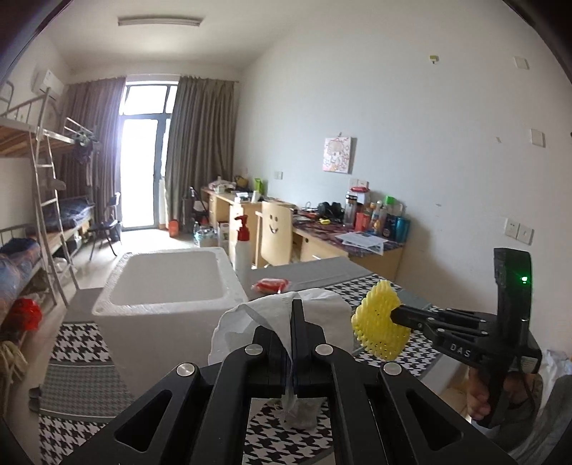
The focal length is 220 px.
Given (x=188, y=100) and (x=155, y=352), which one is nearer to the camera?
(x=155, y=352)

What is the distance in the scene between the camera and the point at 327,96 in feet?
5.381

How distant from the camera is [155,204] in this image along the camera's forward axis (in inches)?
129.57

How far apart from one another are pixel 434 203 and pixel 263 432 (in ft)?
4.418

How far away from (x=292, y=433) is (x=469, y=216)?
4.203 ft

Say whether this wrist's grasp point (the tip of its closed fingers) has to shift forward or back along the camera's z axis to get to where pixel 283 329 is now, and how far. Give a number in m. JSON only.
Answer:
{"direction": "back", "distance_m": 0.036}

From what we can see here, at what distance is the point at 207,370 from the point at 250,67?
4.321m

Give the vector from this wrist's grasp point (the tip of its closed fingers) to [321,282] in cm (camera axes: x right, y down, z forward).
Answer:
(10.0, 6.2, 51.3)

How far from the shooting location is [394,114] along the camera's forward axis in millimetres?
1171

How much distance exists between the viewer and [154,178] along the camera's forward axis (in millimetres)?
3152

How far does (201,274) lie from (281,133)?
7.915 feet

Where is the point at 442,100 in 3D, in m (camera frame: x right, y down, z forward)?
(0.941, -0.905, 0.857)

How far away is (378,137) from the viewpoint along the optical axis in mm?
1319

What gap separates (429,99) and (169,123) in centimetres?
363.7

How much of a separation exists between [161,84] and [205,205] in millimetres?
2481

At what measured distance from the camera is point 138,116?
2.589 metres

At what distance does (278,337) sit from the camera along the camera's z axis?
3.58 inches

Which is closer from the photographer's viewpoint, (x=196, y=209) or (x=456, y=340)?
(x=456, y=340)

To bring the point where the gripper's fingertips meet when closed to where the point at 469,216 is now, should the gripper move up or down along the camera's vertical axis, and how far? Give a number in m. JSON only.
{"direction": "up", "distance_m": 0.215}

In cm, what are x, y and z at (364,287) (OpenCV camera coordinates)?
(23.4, 11.5, 63.6)

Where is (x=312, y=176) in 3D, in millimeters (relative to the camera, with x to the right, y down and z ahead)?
(233, -677, 1960)

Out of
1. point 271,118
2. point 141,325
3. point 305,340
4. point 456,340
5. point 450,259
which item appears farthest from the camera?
point 271,118

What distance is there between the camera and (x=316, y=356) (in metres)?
0.076

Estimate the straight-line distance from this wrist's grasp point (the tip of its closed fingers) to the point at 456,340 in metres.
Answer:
0.149

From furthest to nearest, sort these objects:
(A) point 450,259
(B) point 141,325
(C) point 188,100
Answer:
(C) point 188,100 > (A) point 450,259 > (B) point 141,325

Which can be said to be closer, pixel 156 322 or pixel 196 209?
pixel 156 322

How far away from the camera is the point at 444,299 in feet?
3.483
